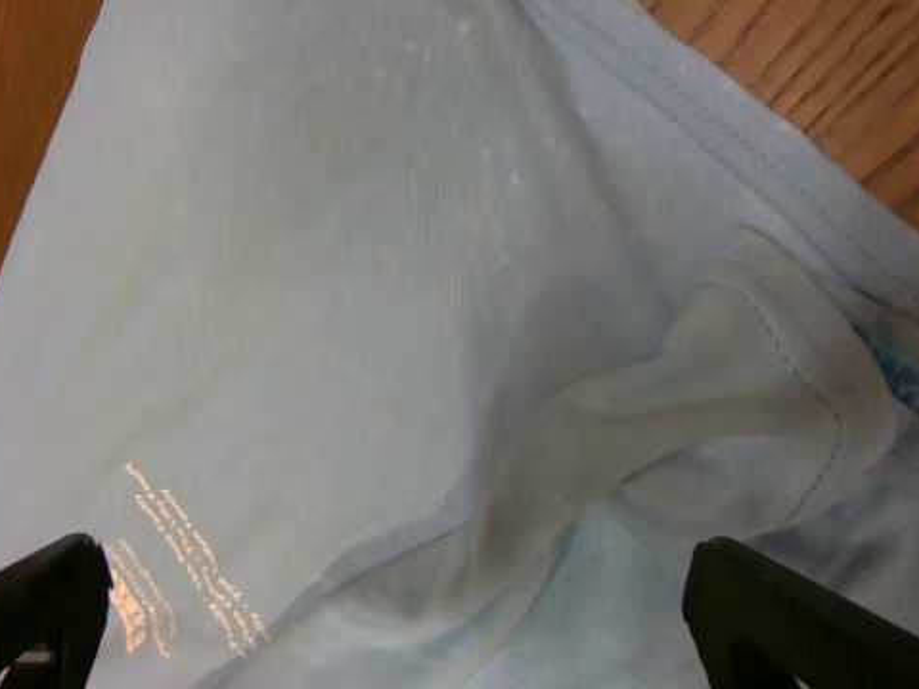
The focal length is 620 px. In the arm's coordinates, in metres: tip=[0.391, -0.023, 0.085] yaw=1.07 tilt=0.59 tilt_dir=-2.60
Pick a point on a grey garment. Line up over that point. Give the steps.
Grey garment: pixel (404, 362)
Where the gripper would land: (556, 431)
Error right in the image ≈ -0.054 m
Error up in the image ≈ 0.013 m
Image right, in the arm's axes = (cos(yaw), sin(yaw)) = (cos(1.07), sin(1.07)) = (0.480, 0.877)
Image up, in the arm's axes = (-sin(yaw), cos(yaw)) = (-0.877, 0.480)
Move = error right × image right + error up × image up = -0.054 × (0.480, 0.877) + 0.013 × (-0.877, 0.480) = (-0.037, -0.041) m
Target = tip + move = (0.391, -0.023) + (-0.037, -0.041) = (0.354, -0.064) m
Length of the move = √((-0.037)² + (-0.041)²) = 0.055 m
Already lined up (within 0.02 m)? 0.055 ≥ 0.02, so no
